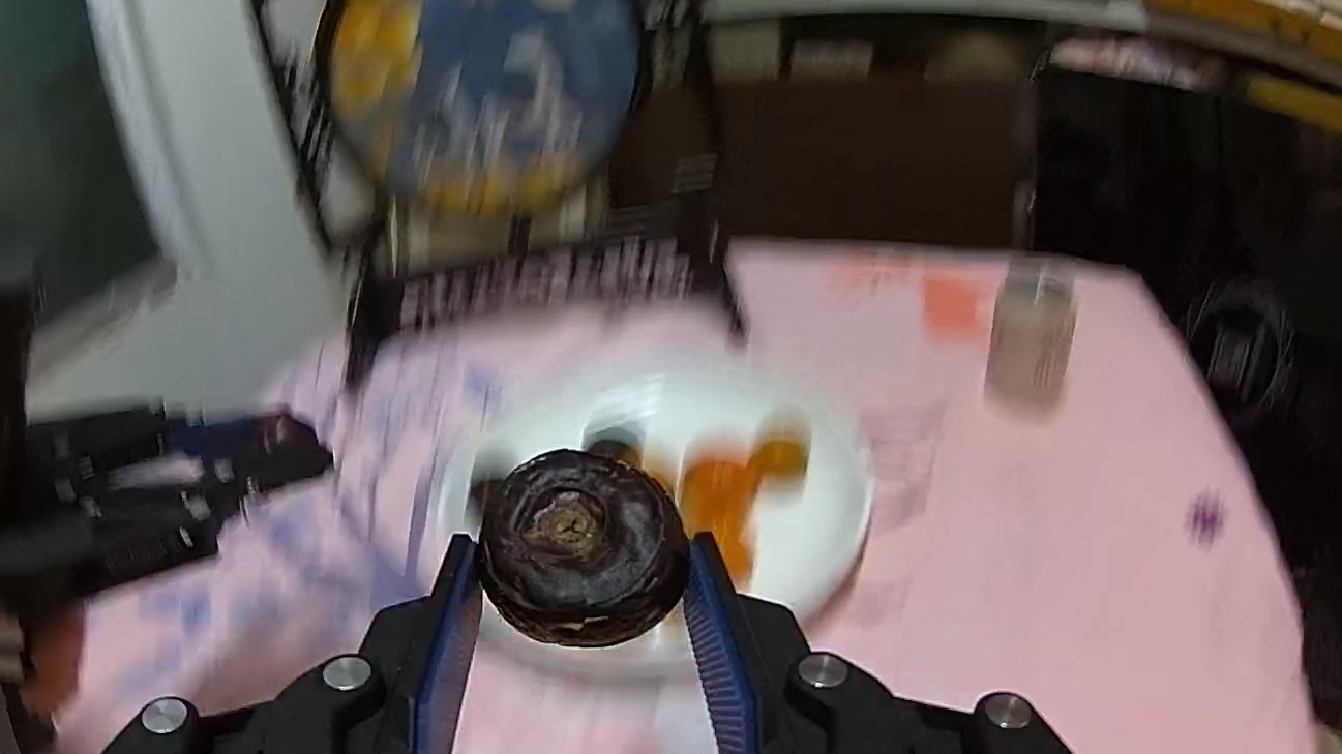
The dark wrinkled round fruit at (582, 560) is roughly 1.5 inches across.
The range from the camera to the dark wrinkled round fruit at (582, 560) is 4.5 inches.
